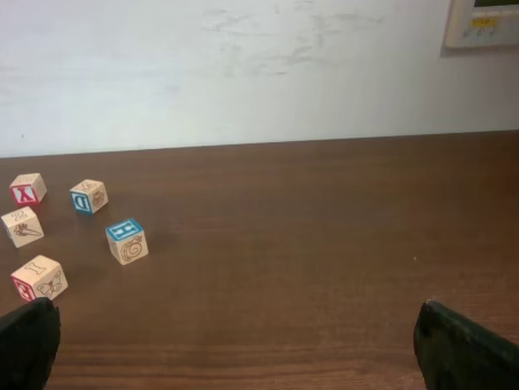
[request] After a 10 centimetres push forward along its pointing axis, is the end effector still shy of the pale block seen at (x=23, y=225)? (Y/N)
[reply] Y
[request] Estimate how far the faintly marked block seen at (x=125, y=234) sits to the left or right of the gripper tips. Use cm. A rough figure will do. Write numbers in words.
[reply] left eleven centimetres
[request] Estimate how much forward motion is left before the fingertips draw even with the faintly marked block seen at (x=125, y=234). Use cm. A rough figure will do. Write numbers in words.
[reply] twenty-four centimetres
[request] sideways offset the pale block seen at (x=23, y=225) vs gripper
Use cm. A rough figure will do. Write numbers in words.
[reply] left twenty-three centimetres
